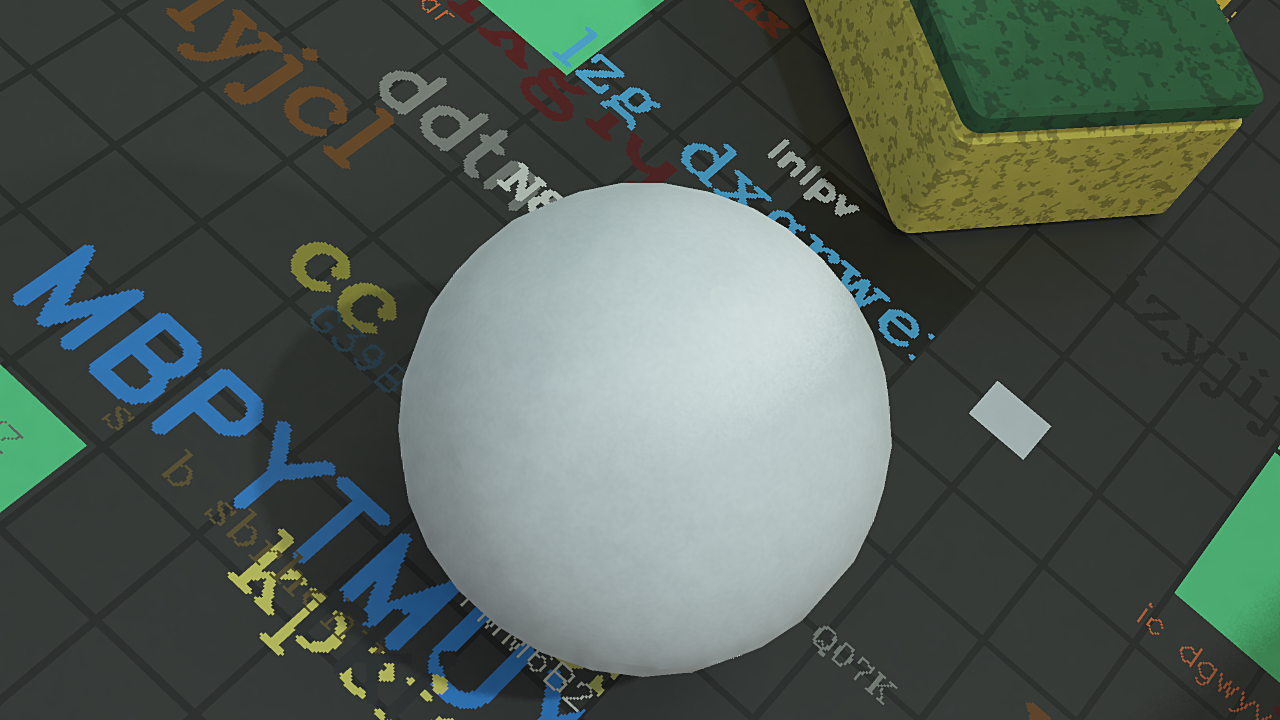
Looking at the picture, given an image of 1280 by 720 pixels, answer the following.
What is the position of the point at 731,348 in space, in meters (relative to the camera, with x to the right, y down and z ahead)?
(0.011, -0.001, 0.240)

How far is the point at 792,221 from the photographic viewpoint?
34.1cm

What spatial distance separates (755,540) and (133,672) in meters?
0.088

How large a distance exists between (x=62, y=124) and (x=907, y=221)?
14.1 cm

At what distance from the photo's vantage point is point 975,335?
33.9cm

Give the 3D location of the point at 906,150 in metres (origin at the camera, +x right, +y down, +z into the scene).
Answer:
(0.046, -0.036, 0.338)

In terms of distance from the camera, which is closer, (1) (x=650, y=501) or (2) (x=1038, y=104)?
(1) (x=650, y=501)

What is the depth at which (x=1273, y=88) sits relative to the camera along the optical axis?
395 millimetres

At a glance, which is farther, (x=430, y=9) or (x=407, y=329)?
(x=430, y=9)

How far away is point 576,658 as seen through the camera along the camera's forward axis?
0.846 feet

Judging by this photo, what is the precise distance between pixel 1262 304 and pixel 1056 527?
0.072 m

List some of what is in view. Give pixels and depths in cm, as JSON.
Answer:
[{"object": "ball", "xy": [645, 429], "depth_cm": 23.6}]

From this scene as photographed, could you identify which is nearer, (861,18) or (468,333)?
(468,333)

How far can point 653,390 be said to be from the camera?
23.7 centimetres

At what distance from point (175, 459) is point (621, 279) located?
0.080 m

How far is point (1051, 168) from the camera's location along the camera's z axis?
13.31 inches

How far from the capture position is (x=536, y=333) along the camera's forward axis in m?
0.242

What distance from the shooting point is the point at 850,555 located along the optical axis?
0.852 feet
